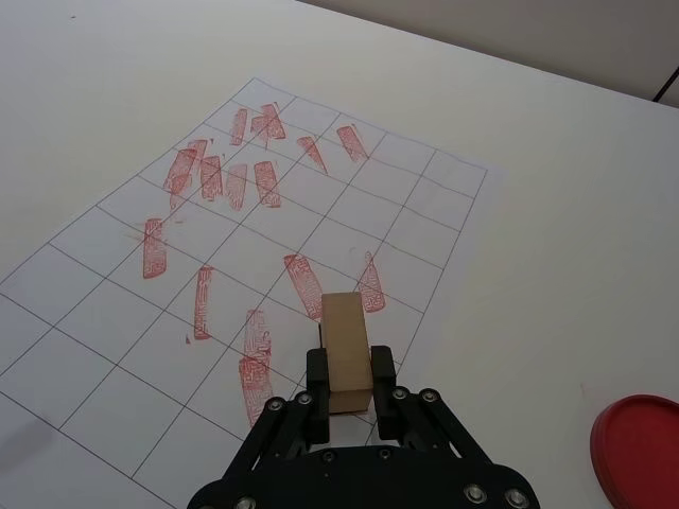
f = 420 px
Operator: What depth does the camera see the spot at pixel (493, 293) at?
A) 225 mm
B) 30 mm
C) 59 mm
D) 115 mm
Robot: A) 225 mm
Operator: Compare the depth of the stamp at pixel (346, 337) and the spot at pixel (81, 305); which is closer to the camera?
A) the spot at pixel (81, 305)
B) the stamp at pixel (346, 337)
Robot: B) the stamp at pixel (346, 337)
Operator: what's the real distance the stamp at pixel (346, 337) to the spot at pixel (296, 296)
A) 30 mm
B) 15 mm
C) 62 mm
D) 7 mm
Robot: C) 62 mm
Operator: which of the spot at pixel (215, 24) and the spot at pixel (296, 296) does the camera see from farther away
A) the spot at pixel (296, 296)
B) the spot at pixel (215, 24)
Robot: B) the spot at pixel (215, 24)
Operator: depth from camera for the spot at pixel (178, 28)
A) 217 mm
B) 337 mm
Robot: B) 337 mm
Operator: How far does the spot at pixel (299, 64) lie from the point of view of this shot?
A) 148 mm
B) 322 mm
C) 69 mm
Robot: B) 322 mm
